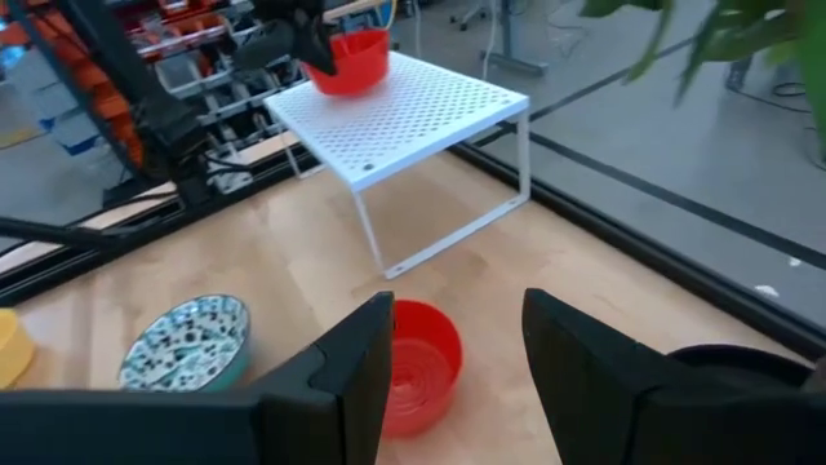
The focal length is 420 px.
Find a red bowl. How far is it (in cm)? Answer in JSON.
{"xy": [426, 336], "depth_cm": 38.5}
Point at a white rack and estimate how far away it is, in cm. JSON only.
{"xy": [371, 133], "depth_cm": 45.5}
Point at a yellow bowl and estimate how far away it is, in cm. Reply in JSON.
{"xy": [16, 341], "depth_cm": 46.4}
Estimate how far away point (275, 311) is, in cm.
47.1
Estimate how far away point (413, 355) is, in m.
0.39
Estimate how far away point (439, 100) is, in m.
0.49
